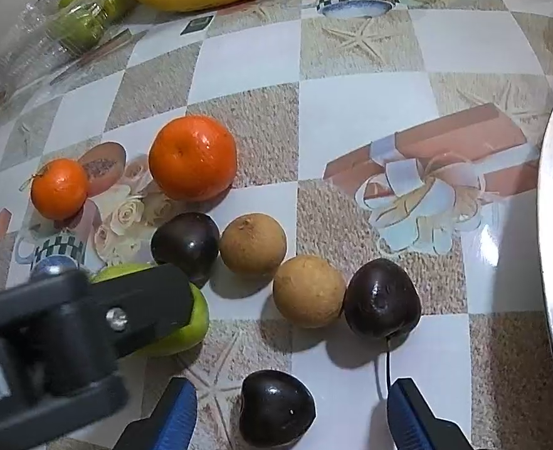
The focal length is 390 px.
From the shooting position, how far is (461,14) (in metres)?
0.192

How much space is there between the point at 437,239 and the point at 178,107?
16.2 cm

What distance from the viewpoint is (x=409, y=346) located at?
0.419 feet

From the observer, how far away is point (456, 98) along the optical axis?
0.166 meters

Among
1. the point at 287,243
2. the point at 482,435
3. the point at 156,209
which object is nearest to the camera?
the point at 482,435

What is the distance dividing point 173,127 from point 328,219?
0.079 m

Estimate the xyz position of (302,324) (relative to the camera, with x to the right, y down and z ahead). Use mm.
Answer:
(9, 34, 130)

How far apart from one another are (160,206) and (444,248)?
136 mm

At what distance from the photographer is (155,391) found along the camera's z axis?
5.82 inches

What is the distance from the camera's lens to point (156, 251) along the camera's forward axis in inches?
6.06

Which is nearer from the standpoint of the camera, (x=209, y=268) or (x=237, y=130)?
(x=209, y=268)

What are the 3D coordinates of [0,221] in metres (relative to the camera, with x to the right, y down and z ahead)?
(-0.215, -0.012, 0.245)

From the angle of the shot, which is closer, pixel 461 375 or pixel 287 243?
pixel 461 375

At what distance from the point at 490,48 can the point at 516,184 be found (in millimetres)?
91

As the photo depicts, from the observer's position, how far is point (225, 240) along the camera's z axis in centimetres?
14.5

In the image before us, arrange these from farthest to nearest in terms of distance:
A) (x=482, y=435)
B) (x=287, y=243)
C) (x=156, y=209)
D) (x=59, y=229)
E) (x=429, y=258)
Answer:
(x=59, y=229) → (x=156, y=209) → (x=287, y=243) → (x=429, y=258) → (x=482, y=435)

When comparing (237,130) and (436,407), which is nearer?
(436,407)

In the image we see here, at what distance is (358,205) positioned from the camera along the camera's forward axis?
157 mm

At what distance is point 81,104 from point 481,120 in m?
0.271

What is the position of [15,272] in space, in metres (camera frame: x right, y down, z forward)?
(-0.175, 0.024, 0.214)

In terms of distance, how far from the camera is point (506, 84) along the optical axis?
0.533 feet

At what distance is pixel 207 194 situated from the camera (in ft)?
0.549

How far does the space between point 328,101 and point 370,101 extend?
21 millimetres
